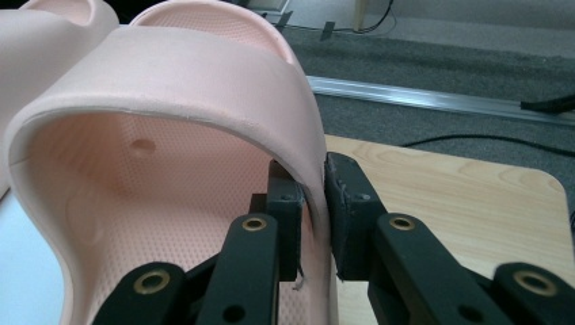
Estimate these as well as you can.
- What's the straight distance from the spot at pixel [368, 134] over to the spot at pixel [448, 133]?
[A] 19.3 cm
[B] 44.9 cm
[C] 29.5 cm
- C
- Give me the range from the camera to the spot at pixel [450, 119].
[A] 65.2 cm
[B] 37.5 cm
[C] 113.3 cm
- C
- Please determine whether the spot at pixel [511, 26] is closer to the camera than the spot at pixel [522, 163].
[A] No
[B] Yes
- A
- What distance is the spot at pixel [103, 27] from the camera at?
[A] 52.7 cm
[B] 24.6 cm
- B
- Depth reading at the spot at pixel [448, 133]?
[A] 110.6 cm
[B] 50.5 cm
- A
